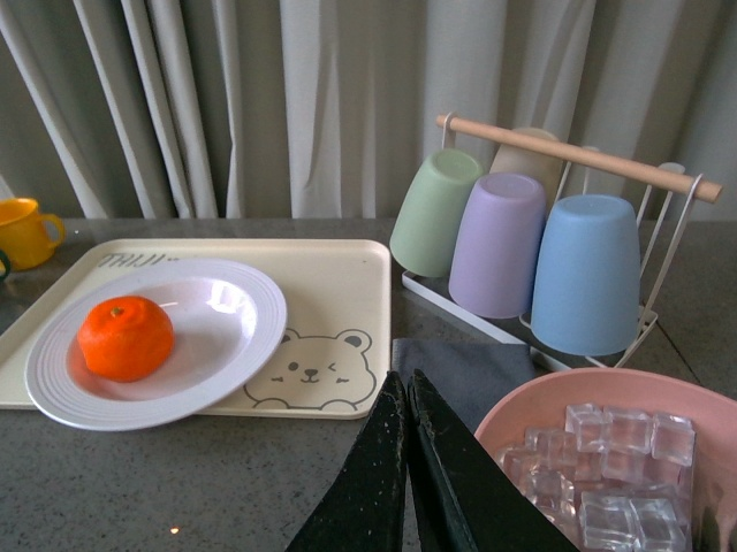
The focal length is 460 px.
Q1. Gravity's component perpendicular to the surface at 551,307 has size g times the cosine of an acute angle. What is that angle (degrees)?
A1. 86

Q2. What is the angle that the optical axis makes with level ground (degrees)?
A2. 34

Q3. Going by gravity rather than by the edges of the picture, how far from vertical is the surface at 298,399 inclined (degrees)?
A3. 89

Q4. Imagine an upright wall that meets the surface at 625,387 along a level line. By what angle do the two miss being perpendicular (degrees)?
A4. 76

